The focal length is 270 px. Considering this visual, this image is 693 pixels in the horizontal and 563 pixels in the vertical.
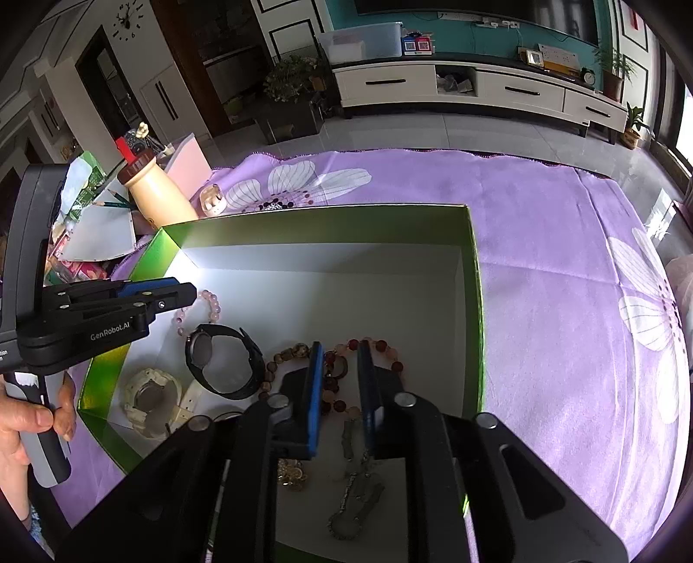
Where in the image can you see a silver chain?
(355, 498)

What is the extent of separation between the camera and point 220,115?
6.799 feet

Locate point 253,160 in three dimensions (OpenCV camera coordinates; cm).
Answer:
(-14.6, -19.9, 38.9)

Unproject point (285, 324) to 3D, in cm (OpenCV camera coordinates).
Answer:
(-4.6, 3.4, 21.0)

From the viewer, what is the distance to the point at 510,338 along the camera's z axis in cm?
16.1

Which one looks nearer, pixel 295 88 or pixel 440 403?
pixel 440 403

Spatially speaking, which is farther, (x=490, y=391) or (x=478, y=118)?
(x=478, y=118)

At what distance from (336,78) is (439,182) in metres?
1.48

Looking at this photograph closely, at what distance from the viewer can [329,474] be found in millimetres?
136

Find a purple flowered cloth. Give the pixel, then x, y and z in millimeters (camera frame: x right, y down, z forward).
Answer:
[563, 269], at (197, -11, 176)

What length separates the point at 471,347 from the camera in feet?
0.37

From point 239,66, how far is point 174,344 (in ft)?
11.37

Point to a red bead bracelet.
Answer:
(381, 347)

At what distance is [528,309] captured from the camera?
168mm

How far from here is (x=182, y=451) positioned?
51mm

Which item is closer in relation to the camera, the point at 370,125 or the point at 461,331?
the point at 461,331

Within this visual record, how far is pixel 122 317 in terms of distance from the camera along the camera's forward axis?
103 millimetres

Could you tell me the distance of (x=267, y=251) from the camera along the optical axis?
22.1 cm

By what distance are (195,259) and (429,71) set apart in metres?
1.57

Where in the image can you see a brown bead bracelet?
(283, 357)

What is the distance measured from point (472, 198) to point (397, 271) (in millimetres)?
130
